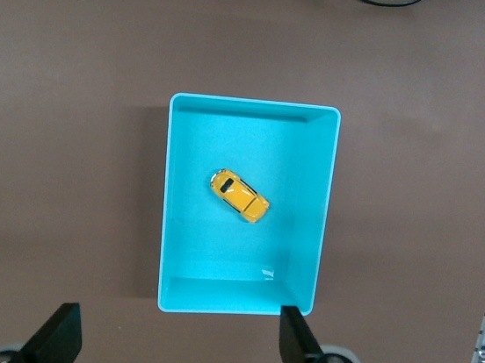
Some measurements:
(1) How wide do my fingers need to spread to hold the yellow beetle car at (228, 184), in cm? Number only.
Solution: 4.2
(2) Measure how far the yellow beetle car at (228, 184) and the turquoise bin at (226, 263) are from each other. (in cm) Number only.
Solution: 15.5
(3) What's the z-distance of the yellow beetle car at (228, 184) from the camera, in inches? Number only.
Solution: 21.2
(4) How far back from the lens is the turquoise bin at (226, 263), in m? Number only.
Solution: 0.606
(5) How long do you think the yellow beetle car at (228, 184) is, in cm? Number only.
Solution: 10.3
